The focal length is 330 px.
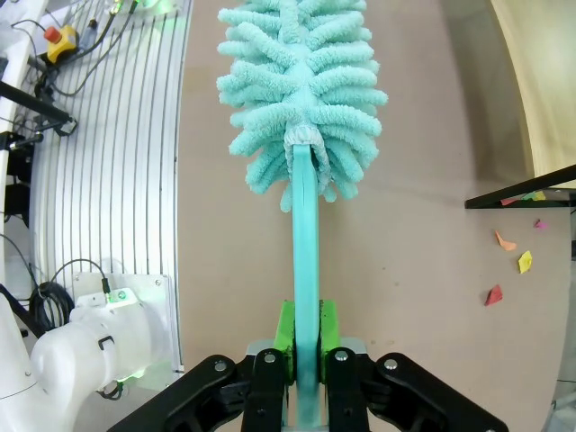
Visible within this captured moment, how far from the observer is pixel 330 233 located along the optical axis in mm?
408

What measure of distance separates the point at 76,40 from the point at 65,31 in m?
0.045

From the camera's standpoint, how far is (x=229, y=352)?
416 millimetres

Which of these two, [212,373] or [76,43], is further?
[76,43]

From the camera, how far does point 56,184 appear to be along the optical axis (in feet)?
2.035

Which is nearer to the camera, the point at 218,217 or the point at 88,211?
the point at 218,217

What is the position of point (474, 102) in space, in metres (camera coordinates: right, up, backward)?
(0.270, 0.176, -0.391)

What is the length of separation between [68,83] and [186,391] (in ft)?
2.809

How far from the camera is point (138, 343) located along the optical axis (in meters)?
0.493

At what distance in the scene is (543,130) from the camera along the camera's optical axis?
22.8 cm

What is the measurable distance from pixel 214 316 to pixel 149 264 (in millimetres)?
237

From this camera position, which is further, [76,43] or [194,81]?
[76,43]

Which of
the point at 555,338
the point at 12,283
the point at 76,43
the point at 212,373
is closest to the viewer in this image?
the point at 212,373

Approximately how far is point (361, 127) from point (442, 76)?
0.387 meters

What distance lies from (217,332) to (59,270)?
0.458 m

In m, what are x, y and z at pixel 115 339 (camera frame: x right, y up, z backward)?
(-0.270, -0.182, -0.440)

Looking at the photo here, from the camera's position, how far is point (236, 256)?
16.55 inches

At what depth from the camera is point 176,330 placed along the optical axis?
56.6 cm

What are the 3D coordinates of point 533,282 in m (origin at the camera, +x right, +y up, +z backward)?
(0.356, -0.084, -0.369)

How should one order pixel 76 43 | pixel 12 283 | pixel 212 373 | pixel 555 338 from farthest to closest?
pixel 76 43 > pixel 12 283 > pixel 555 338 > pixel 212 373

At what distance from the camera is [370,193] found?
40.4 centimetres

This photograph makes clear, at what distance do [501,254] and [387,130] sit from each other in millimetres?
234

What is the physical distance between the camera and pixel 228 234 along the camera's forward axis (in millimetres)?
423
